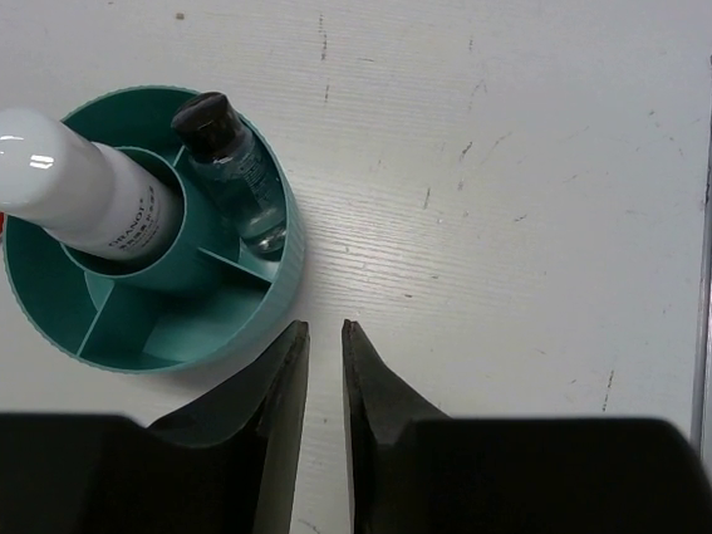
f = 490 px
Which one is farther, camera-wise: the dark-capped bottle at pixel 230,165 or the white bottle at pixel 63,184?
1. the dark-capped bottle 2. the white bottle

1

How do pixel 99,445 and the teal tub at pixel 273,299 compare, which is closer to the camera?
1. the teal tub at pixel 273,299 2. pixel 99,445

2

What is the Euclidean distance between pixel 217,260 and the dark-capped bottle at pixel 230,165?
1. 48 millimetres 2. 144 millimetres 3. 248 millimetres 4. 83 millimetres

1

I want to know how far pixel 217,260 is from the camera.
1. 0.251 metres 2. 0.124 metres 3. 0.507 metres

1

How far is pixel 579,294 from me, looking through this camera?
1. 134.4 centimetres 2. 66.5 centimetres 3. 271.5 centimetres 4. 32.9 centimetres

4

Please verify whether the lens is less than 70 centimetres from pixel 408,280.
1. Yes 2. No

1

